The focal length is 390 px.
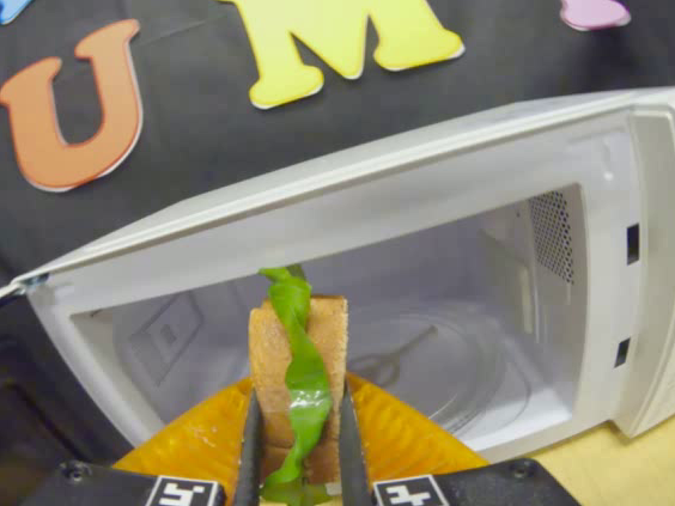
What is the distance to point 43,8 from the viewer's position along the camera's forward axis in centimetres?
40.3

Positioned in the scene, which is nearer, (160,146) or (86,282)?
(86,282)

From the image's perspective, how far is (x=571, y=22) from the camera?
18.86 inches

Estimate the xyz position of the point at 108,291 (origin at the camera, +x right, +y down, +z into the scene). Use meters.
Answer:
(-0.116, 0.024, 0.170)

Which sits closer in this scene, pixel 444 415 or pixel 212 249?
pixel 212 249

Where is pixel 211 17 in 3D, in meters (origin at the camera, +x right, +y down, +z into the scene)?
(-0.192, -0.431, 0.484)

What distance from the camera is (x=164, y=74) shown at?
19.90 inches

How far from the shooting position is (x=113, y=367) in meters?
0.203

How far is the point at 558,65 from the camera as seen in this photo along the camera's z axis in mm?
538

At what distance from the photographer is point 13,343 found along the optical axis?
148 mm

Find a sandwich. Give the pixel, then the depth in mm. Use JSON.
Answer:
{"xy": [275, 361], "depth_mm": 126}

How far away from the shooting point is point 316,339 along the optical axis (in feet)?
0.430

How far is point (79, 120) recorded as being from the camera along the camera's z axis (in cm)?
50.0

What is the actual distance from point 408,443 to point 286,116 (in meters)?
0.559

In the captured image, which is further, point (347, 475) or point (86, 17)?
point (86, 17)

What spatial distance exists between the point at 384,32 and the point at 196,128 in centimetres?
35.1

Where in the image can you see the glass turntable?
(464, 386)

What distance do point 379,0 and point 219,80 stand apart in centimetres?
30.7

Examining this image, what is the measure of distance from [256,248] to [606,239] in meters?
0.174
